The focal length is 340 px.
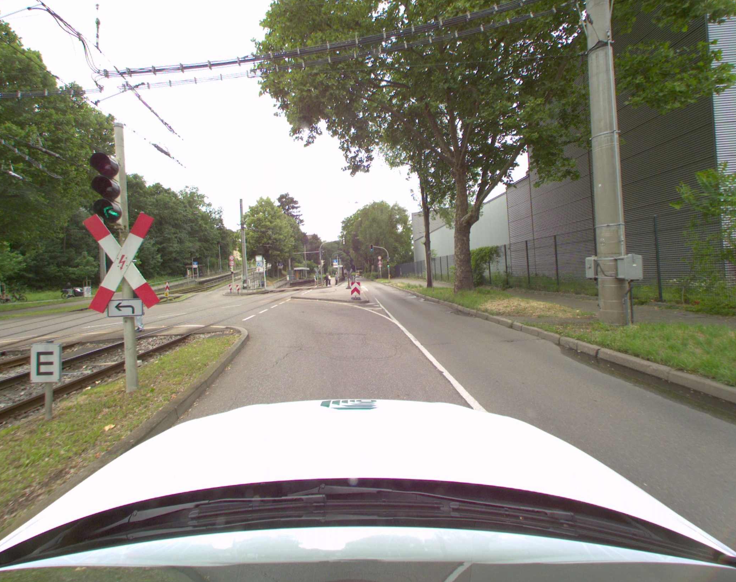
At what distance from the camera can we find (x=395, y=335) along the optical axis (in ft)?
28.7

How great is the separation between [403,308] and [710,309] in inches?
373

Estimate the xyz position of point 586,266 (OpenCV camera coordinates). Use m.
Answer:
(5.15, -0.59, 8.55)

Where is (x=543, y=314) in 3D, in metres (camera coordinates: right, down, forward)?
(5.08, 0.64, 10.51)

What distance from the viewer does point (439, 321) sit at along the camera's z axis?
11.2 meters

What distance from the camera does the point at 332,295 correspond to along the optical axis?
23506 millimetres

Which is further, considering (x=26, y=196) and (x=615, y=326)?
(x=26, y=196)

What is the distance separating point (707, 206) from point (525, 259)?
939cm

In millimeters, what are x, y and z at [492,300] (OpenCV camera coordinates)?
(4822, 323, 13953)

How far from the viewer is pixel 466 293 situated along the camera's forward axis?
15839 mm

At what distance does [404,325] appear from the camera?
34.3 ft

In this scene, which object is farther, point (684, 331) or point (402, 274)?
point (402, 274)

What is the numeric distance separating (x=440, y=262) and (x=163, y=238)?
166 ft

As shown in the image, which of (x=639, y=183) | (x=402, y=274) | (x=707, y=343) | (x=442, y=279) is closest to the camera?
(x=707, y=343)

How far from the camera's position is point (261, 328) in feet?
32.6

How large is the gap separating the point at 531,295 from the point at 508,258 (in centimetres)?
459

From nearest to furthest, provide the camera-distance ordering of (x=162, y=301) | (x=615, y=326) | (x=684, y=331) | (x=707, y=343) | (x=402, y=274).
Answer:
(x=162, y=301)
(x=707, y=343)
(x=684, y=331)
(x=615, y=326)
(x=402, y=274)

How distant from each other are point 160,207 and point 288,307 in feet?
189

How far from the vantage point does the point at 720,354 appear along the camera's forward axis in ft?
17.5

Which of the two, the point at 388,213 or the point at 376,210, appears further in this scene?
the point at 388,213

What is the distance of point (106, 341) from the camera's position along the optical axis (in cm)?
932

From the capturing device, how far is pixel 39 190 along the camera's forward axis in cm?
2219

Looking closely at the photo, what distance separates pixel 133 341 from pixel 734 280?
15.2 metres
